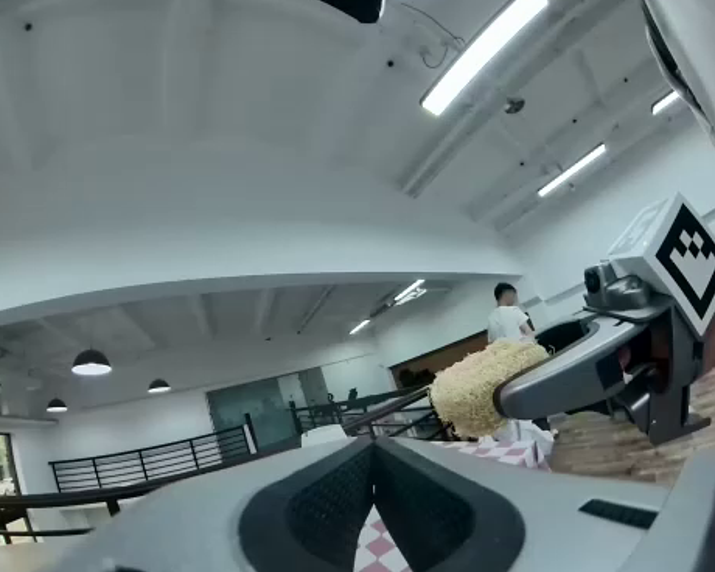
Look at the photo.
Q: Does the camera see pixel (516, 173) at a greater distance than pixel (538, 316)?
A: No.
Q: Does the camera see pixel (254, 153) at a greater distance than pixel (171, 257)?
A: Yes.
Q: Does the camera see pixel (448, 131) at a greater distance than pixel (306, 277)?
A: Yes.
